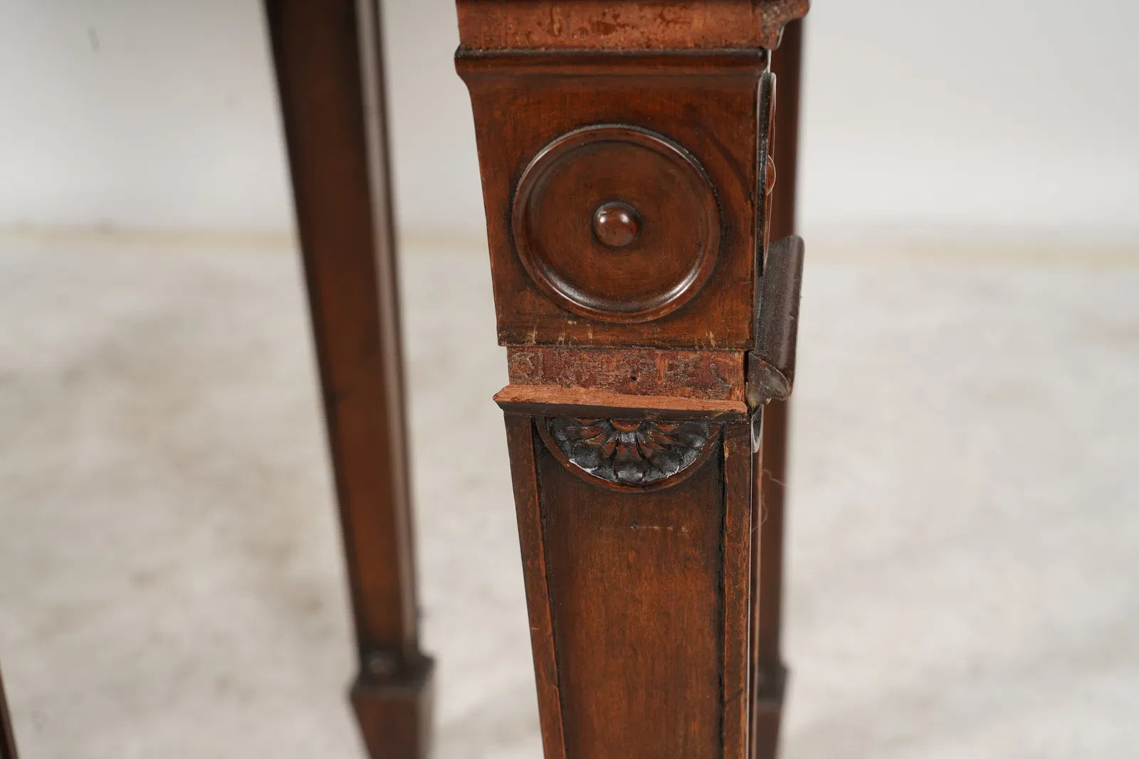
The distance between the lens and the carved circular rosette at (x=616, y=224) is 16.3 inches.
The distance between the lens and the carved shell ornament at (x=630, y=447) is 17.8 inches.
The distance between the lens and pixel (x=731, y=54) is 15.5 inches.
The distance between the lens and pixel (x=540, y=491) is 18.4 inches.
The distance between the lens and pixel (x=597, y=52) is 15.7 inches.
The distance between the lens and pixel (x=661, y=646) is 19.0 inches.
